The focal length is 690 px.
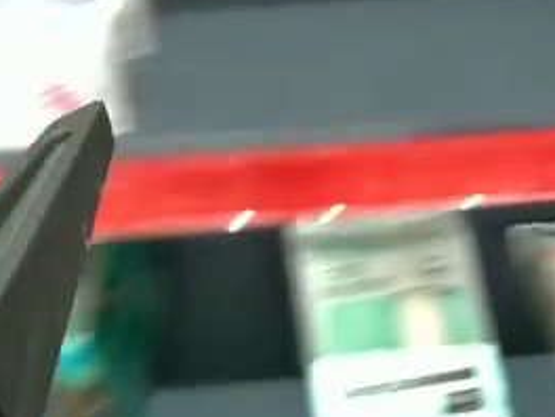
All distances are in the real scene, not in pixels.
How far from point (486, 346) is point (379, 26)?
360 millimetres

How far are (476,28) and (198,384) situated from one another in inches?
18.94

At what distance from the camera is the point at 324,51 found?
0.411 meters

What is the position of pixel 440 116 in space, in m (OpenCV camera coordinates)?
(0.086, -0.048, 0.355)

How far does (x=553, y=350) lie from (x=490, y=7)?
42.7cm

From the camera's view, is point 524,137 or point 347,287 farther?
point 347,287

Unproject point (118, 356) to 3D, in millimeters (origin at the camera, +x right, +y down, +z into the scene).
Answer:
(-136, 128, 627)

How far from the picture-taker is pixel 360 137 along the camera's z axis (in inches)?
13.74

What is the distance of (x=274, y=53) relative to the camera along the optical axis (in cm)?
41.4

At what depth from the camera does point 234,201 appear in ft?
1.201

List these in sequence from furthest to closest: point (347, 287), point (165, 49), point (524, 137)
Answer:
1. point (347, 287)
2. point (165, 49)
3. point (524, 137)

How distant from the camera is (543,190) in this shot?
363 millimetres

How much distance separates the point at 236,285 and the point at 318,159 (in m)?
0.467

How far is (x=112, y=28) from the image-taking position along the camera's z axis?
337 millimetres

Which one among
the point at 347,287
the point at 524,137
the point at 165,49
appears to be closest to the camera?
the point at 524,137

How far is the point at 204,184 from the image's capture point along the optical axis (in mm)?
360

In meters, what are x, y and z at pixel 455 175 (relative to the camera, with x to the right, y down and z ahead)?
(0.094, -0.017, 0.358)

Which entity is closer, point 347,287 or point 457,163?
point 457,163

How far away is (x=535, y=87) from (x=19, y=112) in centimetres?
27.2

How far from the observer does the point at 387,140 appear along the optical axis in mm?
348

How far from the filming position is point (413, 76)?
38.5 cm

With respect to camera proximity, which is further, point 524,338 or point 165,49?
point 524,338

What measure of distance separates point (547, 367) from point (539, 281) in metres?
0.096
